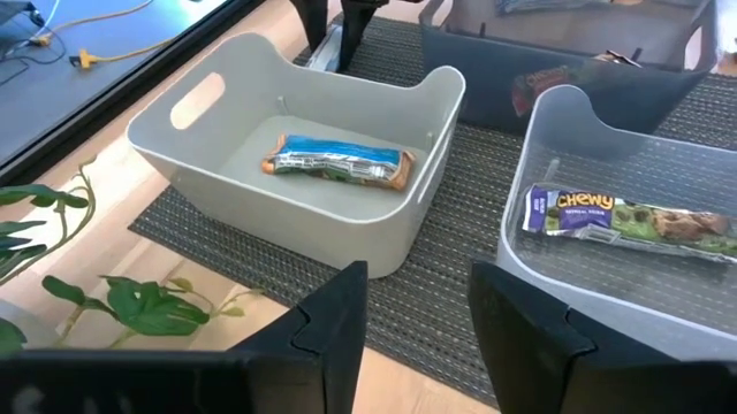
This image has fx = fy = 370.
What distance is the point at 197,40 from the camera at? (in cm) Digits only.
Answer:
45.6
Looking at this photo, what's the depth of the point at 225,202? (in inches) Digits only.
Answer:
9.3
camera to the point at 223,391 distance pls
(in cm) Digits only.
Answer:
3.5
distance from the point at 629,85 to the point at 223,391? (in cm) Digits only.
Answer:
27.7
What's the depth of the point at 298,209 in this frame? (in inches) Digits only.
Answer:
7.3
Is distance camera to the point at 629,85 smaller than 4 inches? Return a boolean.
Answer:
false
